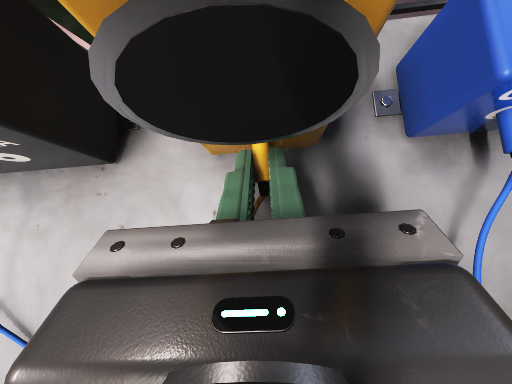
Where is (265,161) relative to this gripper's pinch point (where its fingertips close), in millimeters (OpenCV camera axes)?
(3, 1, -3)

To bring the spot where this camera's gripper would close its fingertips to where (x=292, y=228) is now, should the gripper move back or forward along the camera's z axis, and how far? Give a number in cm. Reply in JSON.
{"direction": "back", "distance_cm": 8.8}

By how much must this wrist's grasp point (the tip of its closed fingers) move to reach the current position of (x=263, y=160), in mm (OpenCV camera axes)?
(1, 0, -4)

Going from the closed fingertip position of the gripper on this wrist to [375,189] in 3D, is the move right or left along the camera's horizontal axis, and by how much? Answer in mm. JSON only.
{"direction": "right", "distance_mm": 100}

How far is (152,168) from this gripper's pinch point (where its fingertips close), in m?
0.12

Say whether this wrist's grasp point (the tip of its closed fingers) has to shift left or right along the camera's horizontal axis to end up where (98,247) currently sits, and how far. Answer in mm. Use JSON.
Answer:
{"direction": "left", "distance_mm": 57}

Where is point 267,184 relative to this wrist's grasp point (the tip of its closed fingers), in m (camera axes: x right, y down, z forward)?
(0.004, 0.017, -0.003)

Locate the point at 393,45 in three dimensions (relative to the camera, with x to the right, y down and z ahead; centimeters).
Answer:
(12.8, -13.7, 21.3)

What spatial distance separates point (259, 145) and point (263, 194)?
34mm

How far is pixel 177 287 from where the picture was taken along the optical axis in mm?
60

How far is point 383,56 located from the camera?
0.21 meters

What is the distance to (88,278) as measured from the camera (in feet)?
0.23

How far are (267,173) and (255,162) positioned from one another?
0.038ft

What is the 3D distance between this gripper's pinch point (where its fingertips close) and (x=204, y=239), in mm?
98

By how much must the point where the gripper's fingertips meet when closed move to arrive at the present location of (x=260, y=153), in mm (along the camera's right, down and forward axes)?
(-1, -5, -3)

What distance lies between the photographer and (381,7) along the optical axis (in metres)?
0.07

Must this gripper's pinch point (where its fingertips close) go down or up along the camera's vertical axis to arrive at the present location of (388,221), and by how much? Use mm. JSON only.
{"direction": "down", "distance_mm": 31}

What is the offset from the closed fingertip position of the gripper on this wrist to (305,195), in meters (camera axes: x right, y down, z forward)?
(0.040, 0.025, 0.041)

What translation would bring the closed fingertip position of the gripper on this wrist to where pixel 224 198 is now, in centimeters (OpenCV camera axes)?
(-1.9, 2.5, -5.0)
